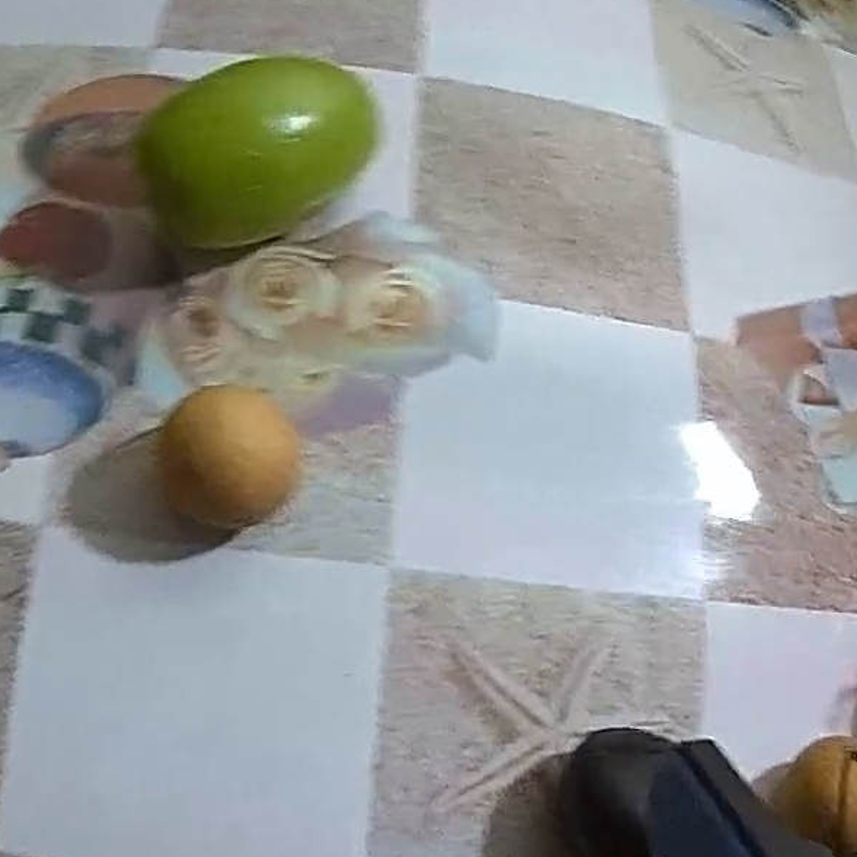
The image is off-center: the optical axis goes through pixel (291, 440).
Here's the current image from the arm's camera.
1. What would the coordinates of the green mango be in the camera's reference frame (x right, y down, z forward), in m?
(-0.010, -0.064, 0.158)
